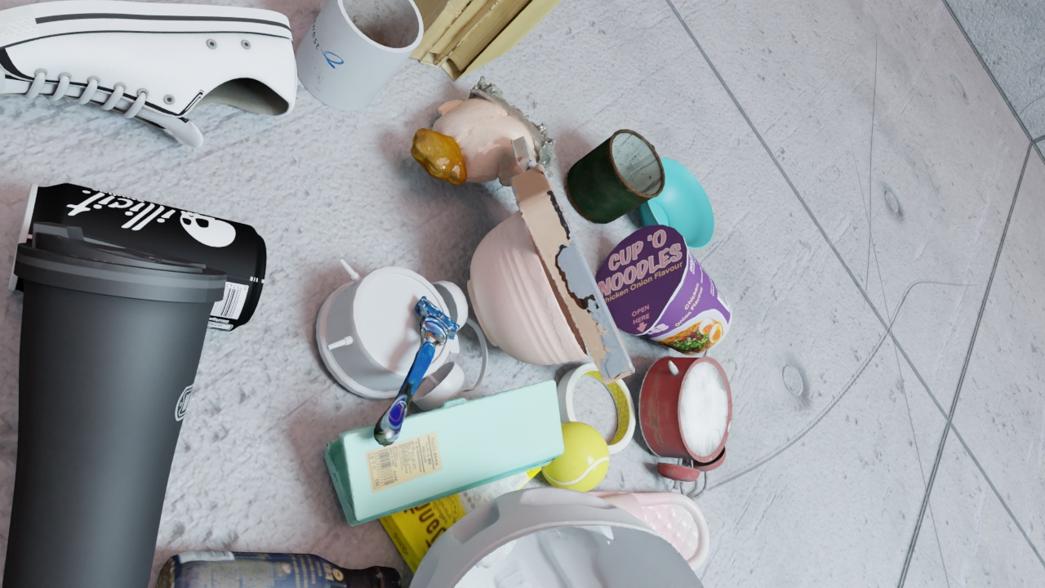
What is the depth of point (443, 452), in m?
0.55
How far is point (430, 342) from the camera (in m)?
0.56
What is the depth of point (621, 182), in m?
0.82
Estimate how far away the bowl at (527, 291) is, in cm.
69.2
